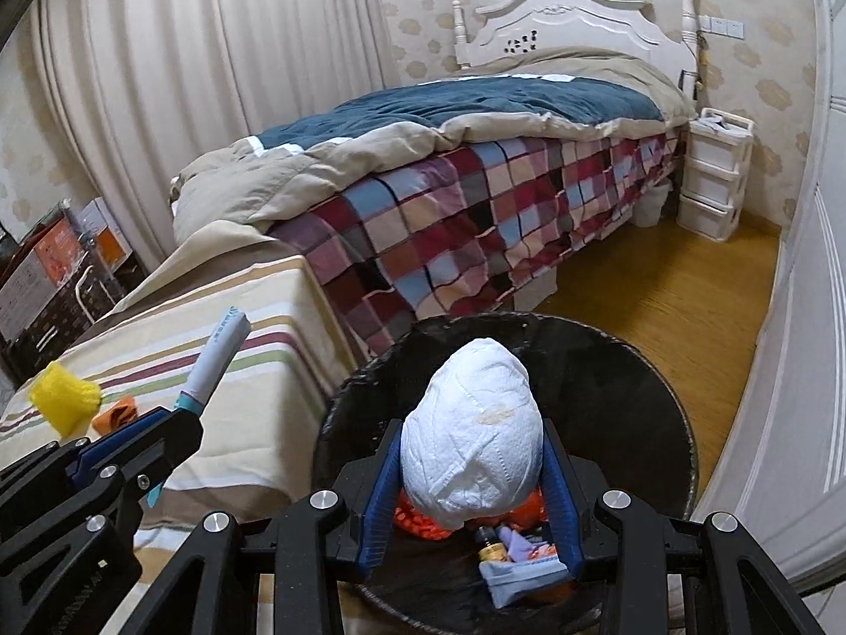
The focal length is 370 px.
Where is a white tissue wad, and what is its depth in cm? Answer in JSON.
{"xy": [472, 437], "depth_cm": 9.3}
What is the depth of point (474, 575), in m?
0.260
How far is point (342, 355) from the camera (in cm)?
37.6
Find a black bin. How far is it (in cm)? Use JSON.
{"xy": [615, 412], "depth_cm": 28.4}
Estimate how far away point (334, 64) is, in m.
1.668
